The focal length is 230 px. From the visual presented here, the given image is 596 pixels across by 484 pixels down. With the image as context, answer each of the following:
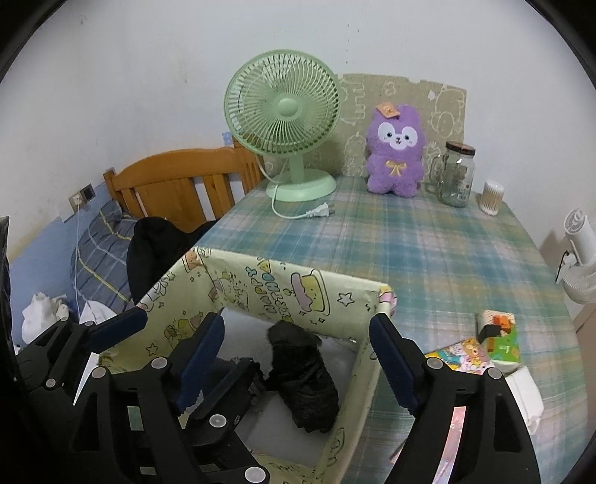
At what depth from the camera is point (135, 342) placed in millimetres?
156

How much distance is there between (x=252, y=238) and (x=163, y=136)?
2.077 feet

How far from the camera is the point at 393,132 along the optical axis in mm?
415

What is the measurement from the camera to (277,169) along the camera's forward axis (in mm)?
637

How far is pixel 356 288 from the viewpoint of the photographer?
0.167m

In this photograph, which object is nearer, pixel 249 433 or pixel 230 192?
pixel 249 433

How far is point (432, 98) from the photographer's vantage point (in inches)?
14.88

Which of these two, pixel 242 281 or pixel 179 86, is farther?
pixel 179 86

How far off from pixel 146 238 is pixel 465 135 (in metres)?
1.010

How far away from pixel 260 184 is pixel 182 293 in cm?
46.3

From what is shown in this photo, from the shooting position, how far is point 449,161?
380mm

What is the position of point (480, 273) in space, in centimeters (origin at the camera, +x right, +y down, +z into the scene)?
(28.3, 2.6, 26.8)

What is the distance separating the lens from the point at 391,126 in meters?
0.414

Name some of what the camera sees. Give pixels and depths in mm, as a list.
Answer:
- purple plush toy [395, 151]: 420 mm
- yellow cartoon-print box [283, 283]: 195 mm

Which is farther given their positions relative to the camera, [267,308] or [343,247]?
[343,247]

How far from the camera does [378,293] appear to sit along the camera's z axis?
16.0 cm

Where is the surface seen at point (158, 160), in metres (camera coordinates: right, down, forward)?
(-0.528, -0.367, 0.709)

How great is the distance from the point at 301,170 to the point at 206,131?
0.368 m
